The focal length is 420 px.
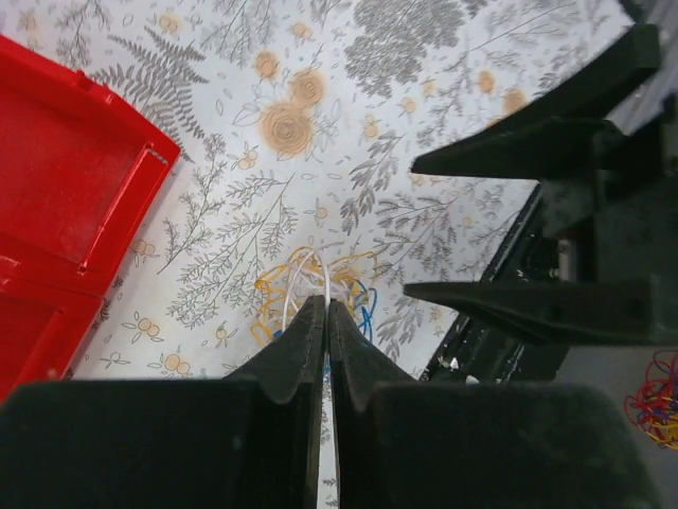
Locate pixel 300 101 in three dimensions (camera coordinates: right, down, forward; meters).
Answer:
(-0.026, -0.135, 0.358)

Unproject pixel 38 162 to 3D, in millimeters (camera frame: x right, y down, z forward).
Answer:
(-212, -69, 298)

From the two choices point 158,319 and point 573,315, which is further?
point 158,319

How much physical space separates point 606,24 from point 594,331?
18.64 inches

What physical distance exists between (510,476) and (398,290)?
1.185 ft

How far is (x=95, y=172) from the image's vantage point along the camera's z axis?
0.31 meters

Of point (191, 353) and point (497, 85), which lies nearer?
point (191, 353)

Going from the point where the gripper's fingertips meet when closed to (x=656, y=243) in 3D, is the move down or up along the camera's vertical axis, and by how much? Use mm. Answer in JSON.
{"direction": "up", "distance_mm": 24}

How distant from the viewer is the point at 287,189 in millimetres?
355

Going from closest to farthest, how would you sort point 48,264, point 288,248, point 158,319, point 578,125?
point 578,125, point 48,264, point 158,319, point 288,248

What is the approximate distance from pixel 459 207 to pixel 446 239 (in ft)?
0.11

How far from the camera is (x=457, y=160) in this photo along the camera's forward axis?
0.756ft

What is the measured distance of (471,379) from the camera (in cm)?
41.4

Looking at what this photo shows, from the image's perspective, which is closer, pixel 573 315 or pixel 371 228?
pixel 573 315

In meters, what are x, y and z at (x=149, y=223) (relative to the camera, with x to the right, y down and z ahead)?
(-0.141, -0.027, 0.322)

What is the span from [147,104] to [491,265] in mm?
343

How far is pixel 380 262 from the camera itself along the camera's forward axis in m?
0.38

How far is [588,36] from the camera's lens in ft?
1.50

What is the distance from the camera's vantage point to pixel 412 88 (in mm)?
391

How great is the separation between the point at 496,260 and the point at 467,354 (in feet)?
0.33

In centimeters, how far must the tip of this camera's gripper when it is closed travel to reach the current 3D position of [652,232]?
12.6

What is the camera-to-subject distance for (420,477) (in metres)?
0.03

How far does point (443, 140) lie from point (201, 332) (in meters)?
0.28

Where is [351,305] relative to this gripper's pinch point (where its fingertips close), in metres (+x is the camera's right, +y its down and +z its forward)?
(0.020, 0.024, 0.223)

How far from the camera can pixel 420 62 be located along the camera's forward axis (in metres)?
0.39

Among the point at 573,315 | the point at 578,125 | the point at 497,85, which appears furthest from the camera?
the point at 497,85

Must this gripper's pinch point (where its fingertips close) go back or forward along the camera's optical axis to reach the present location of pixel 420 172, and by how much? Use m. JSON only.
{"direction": "forward", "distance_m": 0.097}
